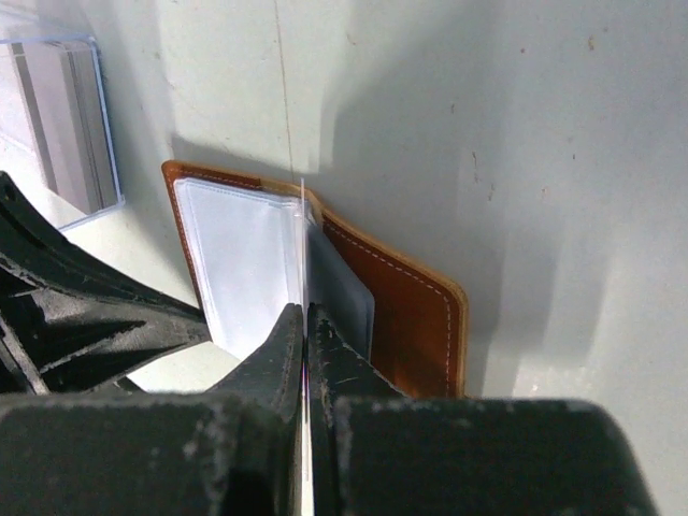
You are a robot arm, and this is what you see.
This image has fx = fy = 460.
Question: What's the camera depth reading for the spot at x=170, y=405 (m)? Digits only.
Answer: 0.033

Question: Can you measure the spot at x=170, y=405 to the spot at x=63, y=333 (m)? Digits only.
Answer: 0.204

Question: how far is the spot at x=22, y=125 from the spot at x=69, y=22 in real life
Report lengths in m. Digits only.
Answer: 0.121

